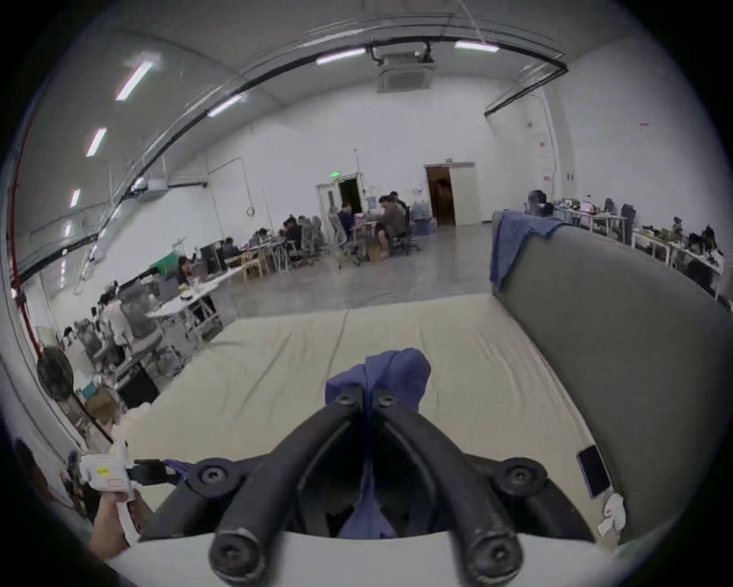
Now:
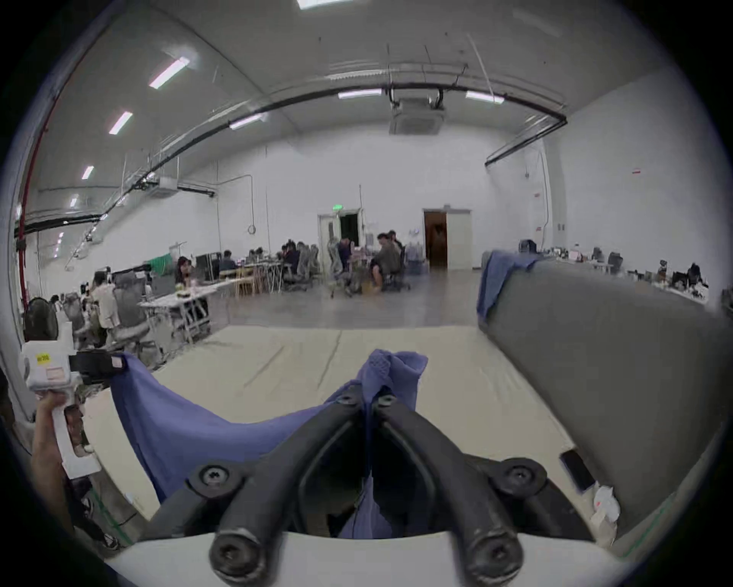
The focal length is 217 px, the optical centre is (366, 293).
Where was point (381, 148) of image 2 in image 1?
[371, 108]
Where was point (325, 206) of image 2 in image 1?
[322, 175]
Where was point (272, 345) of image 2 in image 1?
[277, 336]
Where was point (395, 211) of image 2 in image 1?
[396, 170]
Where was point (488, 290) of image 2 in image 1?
[501, 257]
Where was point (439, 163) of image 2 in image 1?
[435, 117]
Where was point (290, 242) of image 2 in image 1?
[291, 218]
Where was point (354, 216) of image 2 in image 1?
[353, 180]
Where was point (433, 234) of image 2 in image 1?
[438, 190]
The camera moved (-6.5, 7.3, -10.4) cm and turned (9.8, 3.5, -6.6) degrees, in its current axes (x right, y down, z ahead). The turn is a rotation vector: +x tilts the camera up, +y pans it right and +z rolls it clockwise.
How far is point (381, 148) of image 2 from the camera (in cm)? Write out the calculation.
In image 1: (371, 108)
Lens distortion: too large to triangulate
Estimated depth: about 623.9 cm
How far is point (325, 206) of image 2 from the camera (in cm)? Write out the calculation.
In image 1: (322, 175)
Lens distortion: too large to triangulate
Estimated depth: about 689.7 cm
